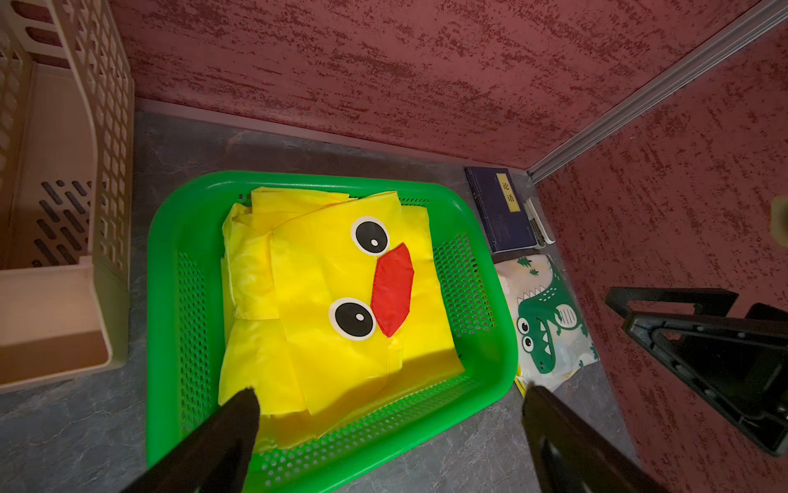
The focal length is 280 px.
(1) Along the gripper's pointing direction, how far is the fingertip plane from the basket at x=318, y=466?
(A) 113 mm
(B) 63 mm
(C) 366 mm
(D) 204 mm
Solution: B
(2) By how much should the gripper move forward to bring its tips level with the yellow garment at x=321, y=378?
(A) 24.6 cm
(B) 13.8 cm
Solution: B
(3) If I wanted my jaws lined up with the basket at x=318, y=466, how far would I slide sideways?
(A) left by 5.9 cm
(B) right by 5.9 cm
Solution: A
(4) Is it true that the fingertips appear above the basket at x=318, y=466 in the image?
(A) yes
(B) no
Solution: A
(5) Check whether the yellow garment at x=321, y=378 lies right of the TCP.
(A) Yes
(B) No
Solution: B
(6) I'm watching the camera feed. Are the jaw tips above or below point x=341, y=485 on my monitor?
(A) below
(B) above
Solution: B
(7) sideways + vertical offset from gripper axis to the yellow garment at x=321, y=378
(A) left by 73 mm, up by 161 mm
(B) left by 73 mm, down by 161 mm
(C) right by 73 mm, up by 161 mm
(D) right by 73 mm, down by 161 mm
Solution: B
